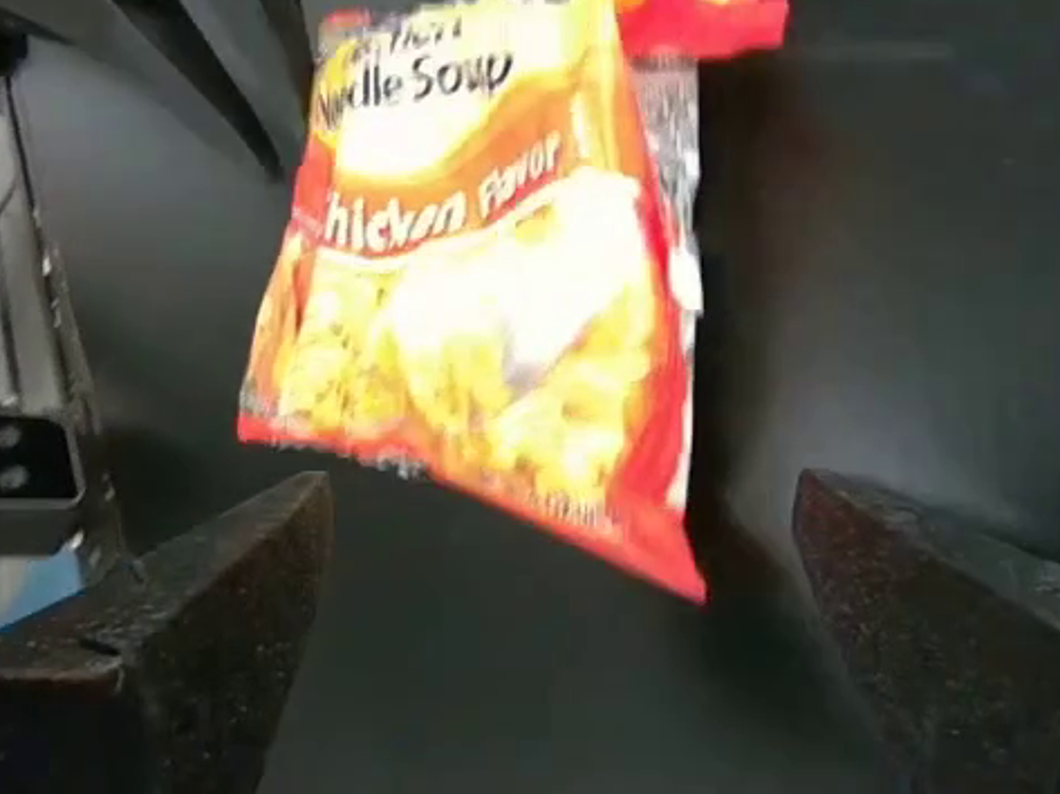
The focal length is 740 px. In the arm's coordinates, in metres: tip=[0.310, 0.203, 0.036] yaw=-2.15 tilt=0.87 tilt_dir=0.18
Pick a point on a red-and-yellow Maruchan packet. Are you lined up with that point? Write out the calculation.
Red-and-yellow Maruchan packet: at (467, 357)
Where the gripper would land if lowered vertically: (638, 521)
Error right in the image ~ -0.029 m
Error up in the image ~ 0.031 m
Image right, in the arm's axes = (cos(yaw), sin(yaw)) = (cos(-2.15), sin(-2.15)) = (-0.547, -0.837)
Image up, in the arm's axes = (-sin(yaw), cos(yaw)) = (0.837, -0.547)
Move = error right * image right + error up * image up = -0.029 * (-0.547, -0.837) + 0.031 * (0.837, -0.547) = (0.042, 0.007) m
New position = tip + move = (0.310, 0.203) + (0.042, 0.007) = (0.352, 0.210) m
Length of the move = sqrt(0.042**2 + 0.007**2) = 0.043 m
Lined up (within 0.02 m)? 0.043 >= 0.02, so no
